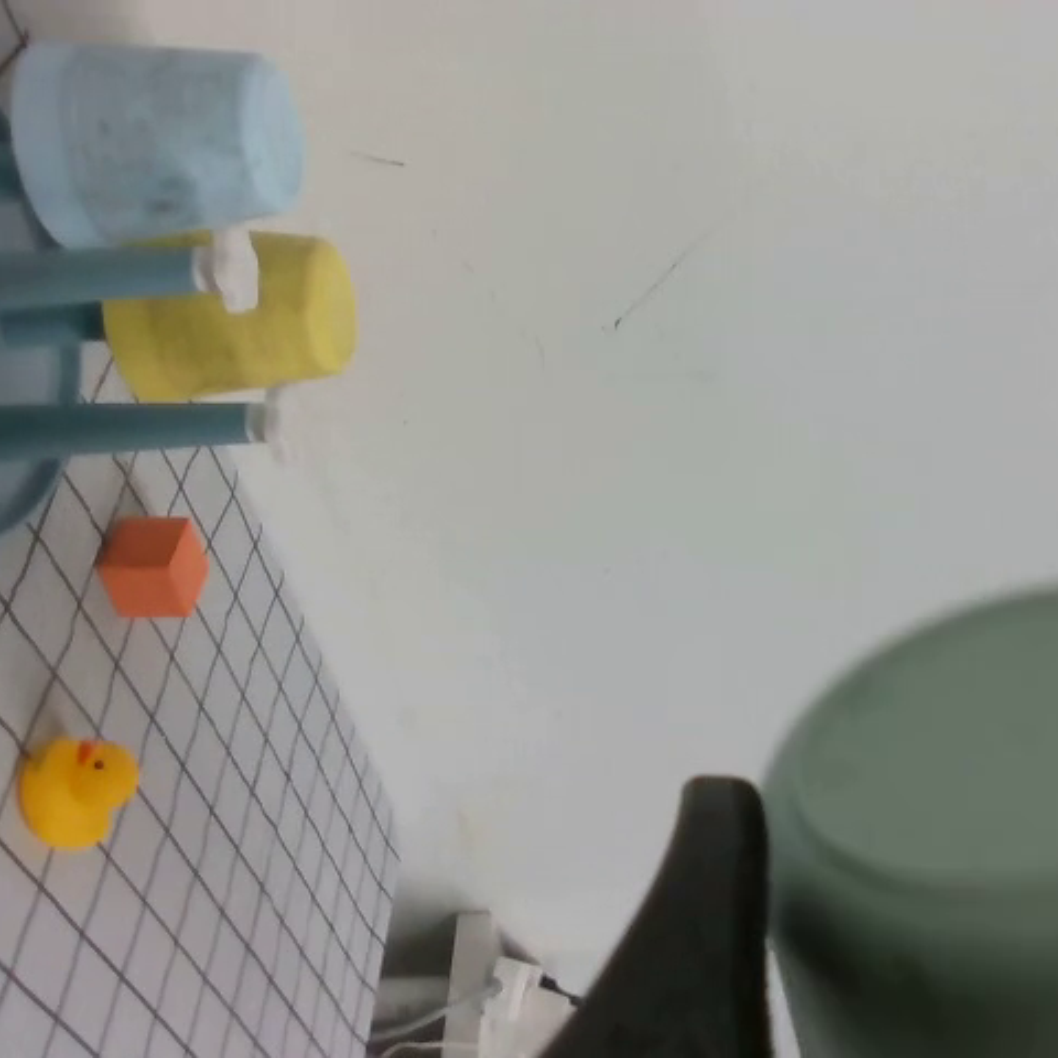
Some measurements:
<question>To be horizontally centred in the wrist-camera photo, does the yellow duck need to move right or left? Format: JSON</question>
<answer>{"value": "right"}</answer>
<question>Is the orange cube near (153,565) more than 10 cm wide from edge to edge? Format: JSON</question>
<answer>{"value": false}</answer>
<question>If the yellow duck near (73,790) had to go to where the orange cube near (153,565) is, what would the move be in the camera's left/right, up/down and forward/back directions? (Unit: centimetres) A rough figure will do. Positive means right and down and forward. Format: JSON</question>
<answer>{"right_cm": 0, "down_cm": -9, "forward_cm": 7}</answer>
